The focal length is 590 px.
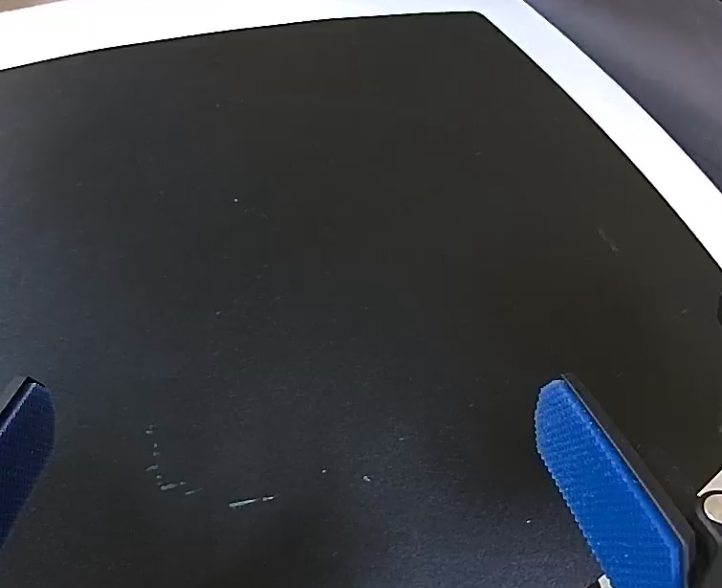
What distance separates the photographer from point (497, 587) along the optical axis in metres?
0.230

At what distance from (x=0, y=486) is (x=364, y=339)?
8.56 inches

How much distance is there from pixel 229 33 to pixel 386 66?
0.419 feet

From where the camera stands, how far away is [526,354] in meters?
0.304

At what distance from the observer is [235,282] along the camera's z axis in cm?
29.2

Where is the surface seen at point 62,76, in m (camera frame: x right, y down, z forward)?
(-0.211, -0.152, 0.358)

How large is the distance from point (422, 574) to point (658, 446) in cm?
15.1

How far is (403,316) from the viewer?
0.991ft

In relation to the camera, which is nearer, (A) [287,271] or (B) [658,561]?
(B) [658,561]

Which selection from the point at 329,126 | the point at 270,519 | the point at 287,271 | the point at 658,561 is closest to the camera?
the point at 658,561

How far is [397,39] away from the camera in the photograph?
462 mm

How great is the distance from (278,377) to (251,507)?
0.206 ft

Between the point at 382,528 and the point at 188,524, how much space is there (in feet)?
0.264

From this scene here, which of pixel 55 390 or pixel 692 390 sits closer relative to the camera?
pixel 55 390

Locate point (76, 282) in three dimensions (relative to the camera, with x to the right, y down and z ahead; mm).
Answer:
(-142, -4, 271)

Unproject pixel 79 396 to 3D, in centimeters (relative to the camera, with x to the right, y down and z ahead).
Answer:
(-12.4, 4.9, 23.9)

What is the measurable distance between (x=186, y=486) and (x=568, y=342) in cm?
21.1

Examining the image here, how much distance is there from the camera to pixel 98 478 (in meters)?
0.221

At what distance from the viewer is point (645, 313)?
33.9cm

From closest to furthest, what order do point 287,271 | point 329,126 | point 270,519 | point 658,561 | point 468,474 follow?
point 658,561 → point 270,519 → point 468,474 → point 287,271 → point 329,126

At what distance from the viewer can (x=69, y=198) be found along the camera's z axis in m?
0.299

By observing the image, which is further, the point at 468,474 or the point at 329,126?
the point at 329,126

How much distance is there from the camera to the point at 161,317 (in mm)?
272
